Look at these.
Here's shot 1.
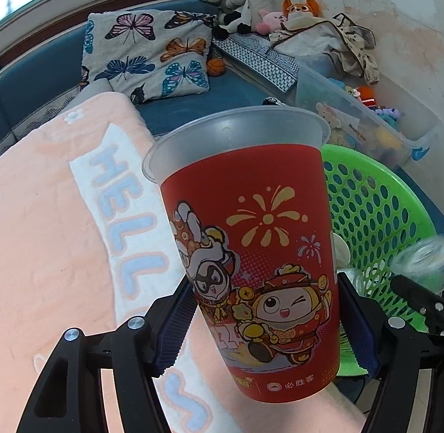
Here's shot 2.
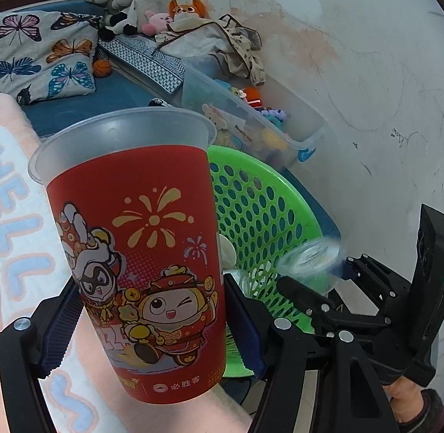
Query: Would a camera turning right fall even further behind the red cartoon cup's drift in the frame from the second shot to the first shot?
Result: no
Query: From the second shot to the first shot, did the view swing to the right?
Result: no
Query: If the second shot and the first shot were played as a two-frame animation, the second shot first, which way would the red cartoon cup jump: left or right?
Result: right
